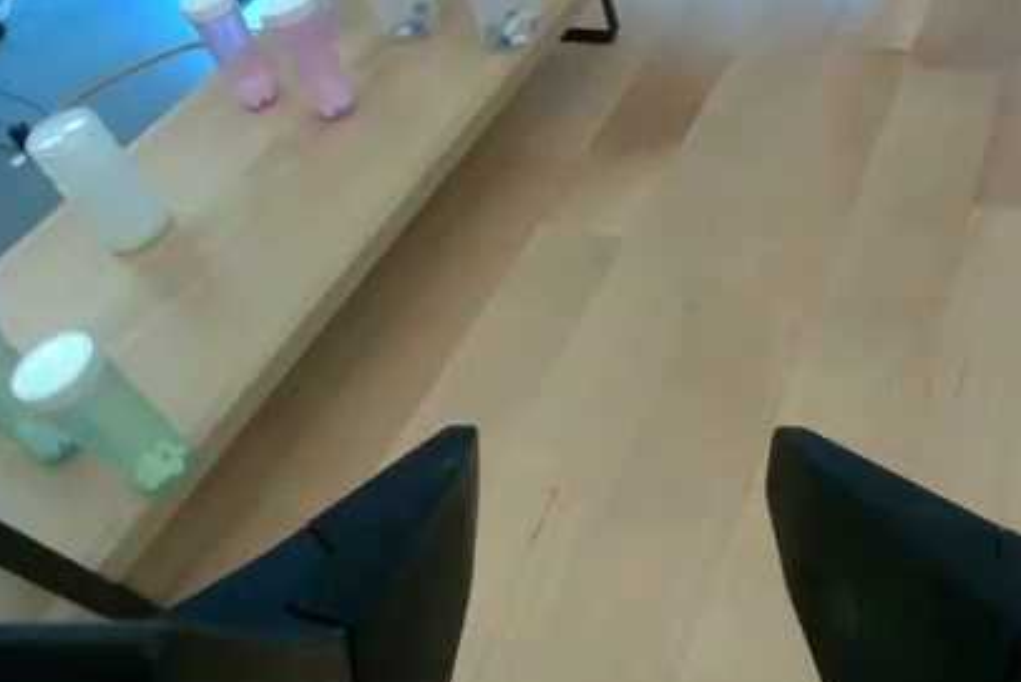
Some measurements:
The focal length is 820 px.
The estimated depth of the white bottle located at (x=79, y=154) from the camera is 354 millimeters.
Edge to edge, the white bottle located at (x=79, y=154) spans 34 millimeters.
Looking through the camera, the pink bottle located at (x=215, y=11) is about 402 millimeters away.
